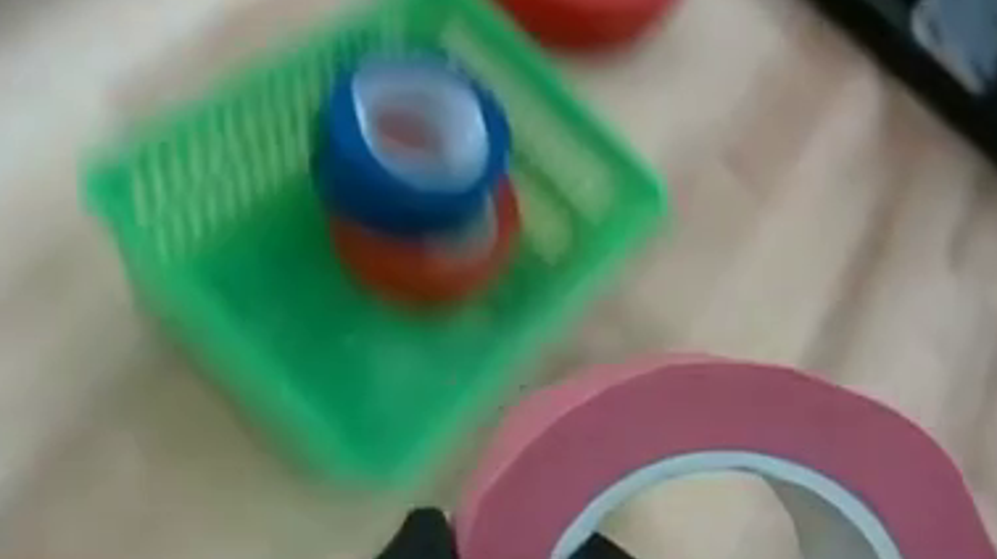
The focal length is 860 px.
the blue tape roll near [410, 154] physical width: 6.4 centimetres
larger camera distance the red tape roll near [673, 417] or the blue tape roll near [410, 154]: the blue tape roll
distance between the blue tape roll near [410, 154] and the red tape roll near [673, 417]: 21.0 centimetres
